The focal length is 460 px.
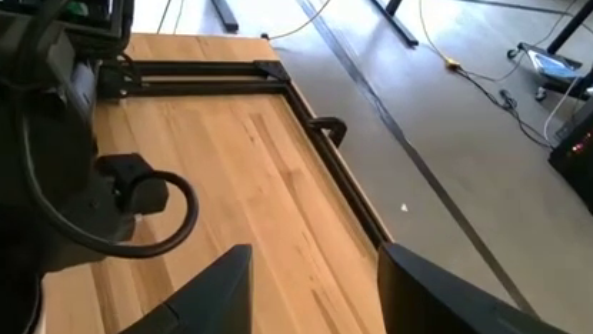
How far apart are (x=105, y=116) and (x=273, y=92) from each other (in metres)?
0.334

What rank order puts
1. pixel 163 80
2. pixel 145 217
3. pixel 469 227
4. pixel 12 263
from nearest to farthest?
pixel 12 263, pixel 145 217, pixel 163 80, pixel 469 227

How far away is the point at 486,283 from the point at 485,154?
3.298 feet

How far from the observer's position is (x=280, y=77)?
938 mm

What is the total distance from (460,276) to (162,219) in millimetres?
1747

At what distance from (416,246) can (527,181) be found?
112.5 cm

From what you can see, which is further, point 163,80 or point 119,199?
point 163,80

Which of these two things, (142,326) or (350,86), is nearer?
(142,326)

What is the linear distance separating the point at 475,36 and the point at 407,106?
1.658 metres

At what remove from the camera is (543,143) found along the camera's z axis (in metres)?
3.220

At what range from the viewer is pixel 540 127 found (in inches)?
132.09

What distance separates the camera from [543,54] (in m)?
3.892

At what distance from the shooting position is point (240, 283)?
86 millimetres

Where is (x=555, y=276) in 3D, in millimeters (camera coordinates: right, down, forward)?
(1263, 536, 2299)

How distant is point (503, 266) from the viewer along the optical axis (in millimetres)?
2209

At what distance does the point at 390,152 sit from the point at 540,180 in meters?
1.046

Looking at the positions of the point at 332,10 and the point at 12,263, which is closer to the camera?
the point at 12,263

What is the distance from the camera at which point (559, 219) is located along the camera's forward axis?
8.675 feet

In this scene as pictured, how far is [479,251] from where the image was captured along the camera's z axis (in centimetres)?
221.9

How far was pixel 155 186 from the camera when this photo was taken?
322mm

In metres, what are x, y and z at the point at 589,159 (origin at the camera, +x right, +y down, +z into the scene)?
(1.776, -0.046, 2.884)

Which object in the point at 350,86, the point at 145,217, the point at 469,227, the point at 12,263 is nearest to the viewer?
the point at 12,263

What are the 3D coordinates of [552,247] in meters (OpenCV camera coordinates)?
(1.326, 0.421, 2.445)
